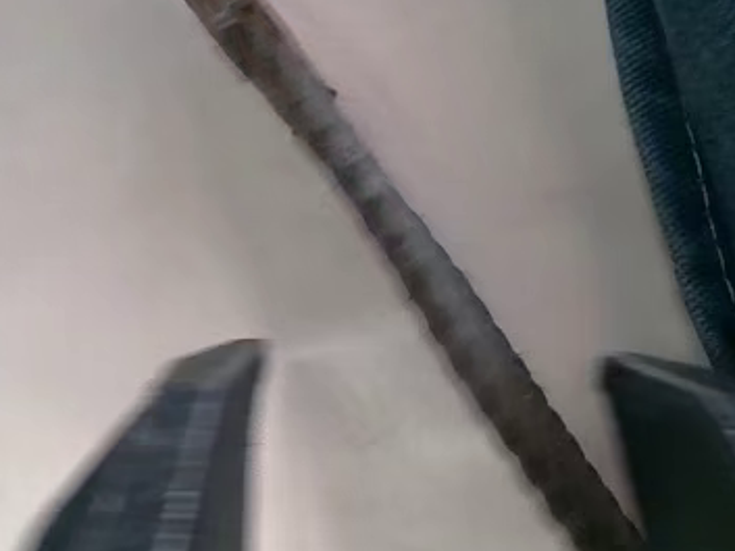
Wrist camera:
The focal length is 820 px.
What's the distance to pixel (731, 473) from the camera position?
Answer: 2.7 inches
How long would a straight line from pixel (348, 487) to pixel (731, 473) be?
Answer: 2.1 inches
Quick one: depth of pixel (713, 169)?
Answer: 3.9 inches
